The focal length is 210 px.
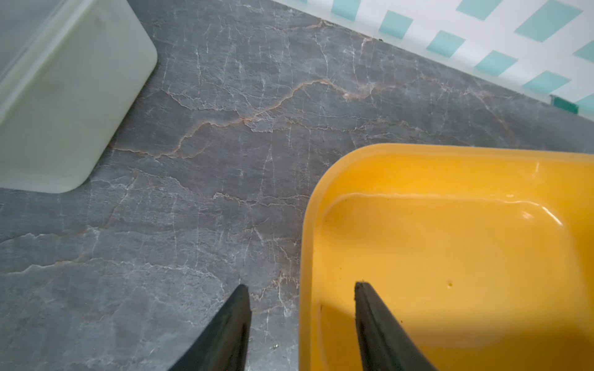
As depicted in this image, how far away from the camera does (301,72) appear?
20.1 cm

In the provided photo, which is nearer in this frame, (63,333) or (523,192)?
(63,333)

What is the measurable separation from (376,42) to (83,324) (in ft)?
1.090

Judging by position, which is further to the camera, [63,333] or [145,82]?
[145,82]

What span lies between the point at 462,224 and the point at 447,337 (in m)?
0.082

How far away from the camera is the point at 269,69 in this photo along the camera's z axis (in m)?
0.199

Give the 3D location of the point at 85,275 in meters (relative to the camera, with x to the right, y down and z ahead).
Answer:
(-0.154, 0.065, 0.149)

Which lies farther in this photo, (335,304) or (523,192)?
(523,192)

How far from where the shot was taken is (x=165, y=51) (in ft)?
0.638

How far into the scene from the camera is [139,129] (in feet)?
0.577

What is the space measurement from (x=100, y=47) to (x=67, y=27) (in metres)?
0.021

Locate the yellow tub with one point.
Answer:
[308,225]

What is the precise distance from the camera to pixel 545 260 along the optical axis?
0.175 metres

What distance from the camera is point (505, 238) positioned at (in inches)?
6.96

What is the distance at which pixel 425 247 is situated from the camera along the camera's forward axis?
0.168 m

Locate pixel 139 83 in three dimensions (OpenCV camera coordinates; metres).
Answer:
(-0.135, -0.077, 0.175)

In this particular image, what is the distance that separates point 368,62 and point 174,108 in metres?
0.189

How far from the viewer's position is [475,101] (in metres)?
0.211
